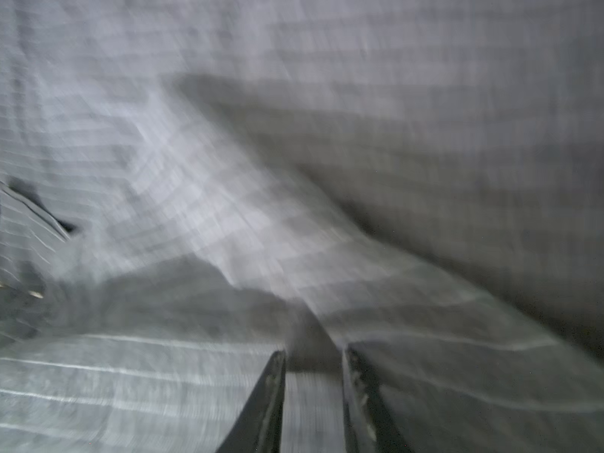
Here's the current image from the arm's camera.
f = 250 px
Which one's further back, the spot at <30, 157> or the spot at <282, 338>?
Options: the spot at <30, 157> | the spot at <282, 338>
the spot at <30, 157>
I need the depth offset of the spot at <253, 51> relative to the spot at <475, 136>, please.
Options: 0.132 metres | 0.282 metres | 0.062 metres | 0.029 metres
0.029 metres
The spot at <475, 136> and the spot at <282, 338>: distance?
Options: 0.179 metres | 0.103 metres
0.103 metres
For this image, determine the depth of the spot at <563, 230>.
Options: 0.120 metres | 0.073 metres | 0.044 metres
0.073 metres
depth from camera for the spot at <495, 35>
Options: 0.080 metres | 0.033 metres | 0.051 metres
0.080 metres
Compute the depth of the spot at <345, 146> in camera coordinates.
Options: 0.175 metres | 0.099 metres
0.099 metres
